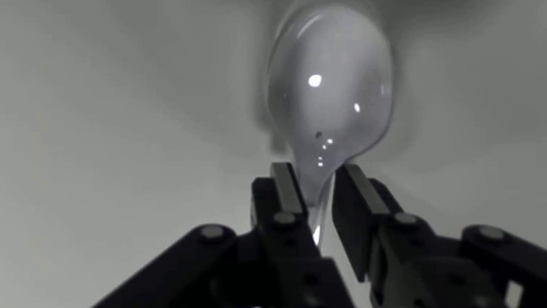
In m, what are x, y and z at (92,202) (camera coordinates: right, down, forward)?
(-0.071, 0.019, 0.190)

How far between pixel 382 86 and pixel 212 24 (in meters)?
0.06

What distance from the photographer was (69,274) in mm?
207

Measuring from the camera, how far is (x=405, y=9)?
0.15 metres

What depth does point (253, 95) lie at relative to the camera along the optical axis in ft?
0.55

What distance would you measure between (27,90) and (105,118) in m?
0.03

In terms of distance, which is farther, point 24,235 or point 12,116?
point 24,235

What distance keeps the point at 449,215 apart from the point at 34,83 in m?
0.16

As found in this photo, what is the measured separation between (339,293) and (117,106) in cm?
11.0

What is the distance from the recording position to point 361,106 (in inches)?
6.53

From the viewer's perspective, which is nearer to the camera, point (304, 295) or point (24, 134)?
point (304, 295)

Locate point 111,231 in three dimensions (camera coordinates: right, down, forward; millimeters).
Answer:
(-66, 32, 196)

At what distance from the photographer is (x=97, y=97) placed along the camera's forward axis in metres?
0.17

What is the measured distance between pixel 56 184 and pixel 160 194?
0.135 ft

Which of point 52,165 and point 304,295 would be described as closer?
point 304,295

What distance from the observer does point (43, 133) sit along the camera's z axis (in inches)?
6.90

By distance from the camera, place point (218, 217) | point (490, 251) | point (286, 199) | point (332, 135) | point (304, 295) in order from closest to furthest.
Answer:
point (304, 295) → point (490, 251) → point (286, 199) → point (332, 135) → point (218, 217)

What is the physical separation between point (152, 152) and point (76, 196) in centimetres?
3.8

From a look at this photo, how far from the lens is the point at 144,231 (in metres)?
0.20

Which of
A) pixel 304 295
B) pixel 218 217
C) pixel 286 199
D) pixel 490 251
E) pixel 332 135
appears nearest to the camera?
pixel 304 295

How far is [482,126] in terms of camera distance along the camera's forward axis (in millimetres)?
173

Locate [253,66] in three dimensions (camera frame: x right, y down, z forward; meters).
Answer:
(-0.007, -0.029, 0.163)

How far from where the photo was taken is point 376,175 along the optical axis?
18.2cm
